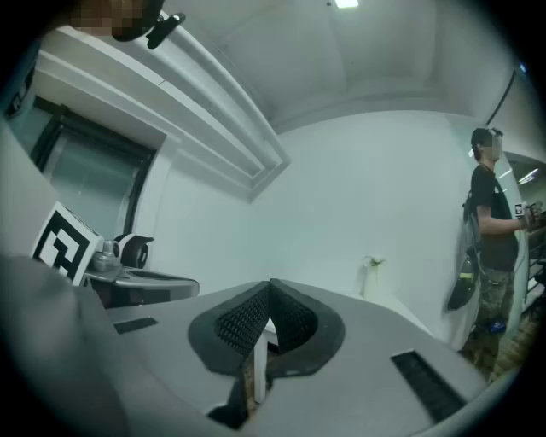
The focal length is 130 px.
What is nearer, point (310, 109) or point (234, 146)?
point (234, 146)

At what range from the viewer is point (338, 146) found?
3.711 ft

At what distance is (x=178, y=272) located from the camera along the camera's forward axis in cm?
77.0

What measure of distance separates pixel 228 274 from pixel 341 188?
1.301 m

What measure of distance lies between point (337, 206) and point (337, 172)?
0.331 meters

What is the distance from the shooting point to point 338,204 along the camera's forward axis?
1.019m

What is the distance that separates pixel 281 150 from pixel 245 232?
0.932 m

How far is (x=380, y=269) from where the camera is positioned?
2.443 feet

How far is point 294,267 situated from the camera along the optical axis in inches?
41.97

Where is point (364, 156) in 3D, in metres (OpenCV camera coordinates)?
(0.847, -0.546, 0.982)

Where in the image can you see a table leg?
(258,375)

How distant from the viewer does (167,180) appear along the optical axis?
30.24 inches

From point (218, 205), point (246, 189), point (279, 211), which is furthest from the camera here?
point (246, 189)

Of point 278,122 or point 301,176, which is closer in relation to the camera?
point 301,176

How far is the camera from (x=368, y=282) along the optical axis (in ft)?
2.234

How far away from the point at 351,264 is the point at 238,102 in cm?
142.2

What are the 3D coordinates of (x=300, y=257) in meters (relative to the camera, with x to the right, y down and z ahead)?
(0.239, 0.358, 1.065)

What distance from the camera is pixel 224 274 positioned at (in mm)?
1097
